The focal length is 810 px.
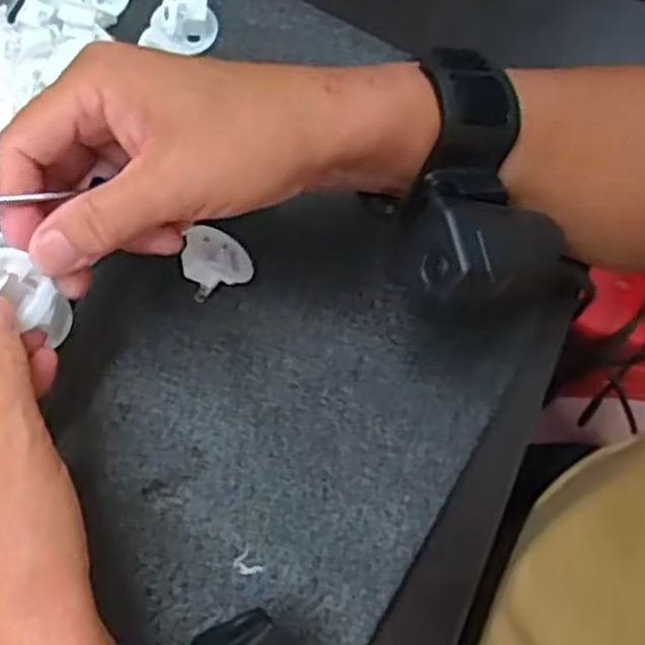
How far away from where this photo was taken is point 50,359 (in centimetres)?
28.9

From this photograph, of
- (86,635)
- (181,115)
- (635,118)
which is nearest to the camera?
(86,635)

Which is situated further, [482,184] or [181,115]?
[482,184]

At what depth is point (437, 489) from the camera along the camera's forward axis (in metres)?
0.339

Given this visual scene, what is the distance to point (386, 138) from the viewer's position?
28.4 cm

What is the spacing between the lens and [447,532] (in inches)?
13.90

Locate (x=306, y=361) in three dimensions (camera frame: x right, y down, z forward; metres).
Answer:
(-0.009, 0.018, 0.354)

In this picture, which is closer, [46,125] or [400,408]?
[46,125]

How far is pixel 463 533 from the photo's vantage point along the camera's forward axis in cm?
35.1

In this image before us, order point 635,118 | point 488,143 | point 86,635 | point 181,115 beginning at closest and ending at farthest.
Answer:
point 86,635 → point 181,115 → point 488,143 → point 635,118

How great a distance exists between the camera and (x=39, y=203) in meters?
0.270

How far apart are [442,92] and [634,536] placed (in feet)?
0.690

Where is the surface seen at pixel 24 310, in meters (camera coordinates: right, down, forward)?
(-0.107, -0.004, 0.278)

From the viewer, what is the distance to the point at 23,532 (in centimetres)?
23.1

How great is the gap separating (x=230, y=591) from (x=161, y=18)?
0.272 m

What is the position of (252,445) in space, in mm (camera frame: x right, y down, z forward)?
(-31, 52, 338)

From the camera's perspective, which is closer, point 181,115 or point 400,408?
point 181,115

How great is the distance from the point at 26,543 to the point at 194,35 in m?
0.269

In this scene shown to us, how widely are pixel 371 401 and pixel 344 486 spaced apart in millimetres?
38

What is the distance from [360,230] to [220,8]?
0.461 ft

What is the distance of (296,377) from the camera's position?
0.351 meters

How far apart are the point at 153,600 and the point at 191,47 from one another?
262mm

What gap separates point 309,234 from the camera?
1.228 feet
